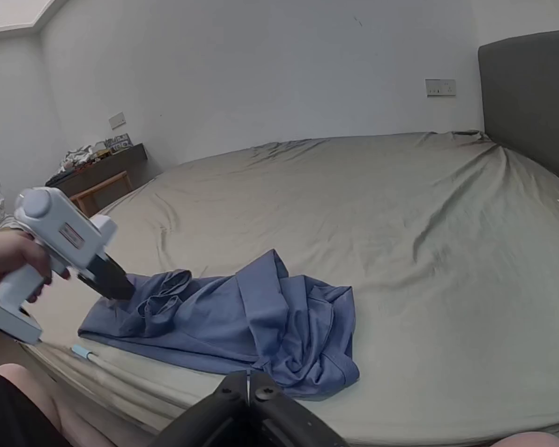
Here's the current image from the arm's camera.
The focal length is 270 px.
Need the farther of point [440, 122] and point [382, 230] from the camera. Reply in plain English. Point [440, 122] is the farther one.
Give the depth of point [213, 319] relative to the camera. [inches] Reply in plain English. Maybe 11.5 inches.
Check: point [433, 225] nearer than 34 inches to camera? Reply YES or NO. YES
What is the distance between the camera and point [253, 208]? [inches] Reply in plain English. About 27.8 inches.
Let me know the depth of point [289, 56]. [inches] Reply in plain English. Approximately 52.0 inches.
